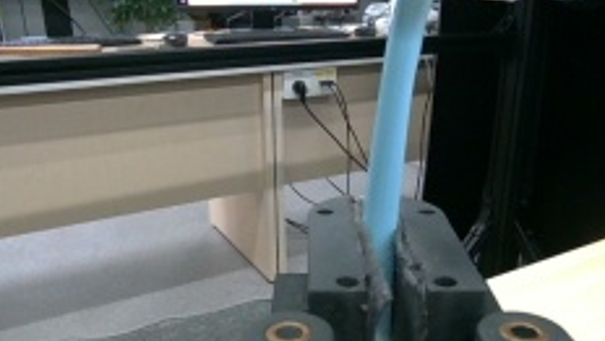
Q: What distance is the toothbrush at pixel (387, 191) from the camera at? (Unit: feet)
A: Looking through the camera, the toothbrush at pixel (387, 191) is about 0.3 feet away.
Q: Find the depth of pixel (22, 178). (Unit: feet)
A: From the lens, pixel (22, 178) is about 4.6 feet away.
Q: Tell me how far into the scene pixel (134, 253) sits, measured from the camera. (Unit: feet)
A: Pixel (134, 253) sits 6.9 feet from the camera.
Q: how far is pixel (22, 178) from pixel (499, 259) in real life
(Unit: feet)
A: In the real scene, pixel (499, 259) and pixel (22, 178) are separated by 4.1 feet, point to point.
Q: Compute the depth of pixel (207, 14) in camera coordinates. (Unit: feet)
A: Pixel (207, 14) lies at roughly 6.6 feet from the camera.
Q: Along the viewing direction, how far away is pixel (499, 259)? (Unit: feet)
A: In camera coordinates, pixel (499, 259) has a depth of 4.9 feet.
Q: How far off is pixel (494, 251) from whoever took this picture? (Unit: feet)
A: The camera sees pixel (494, 251) at a depth of 5.0 feet.
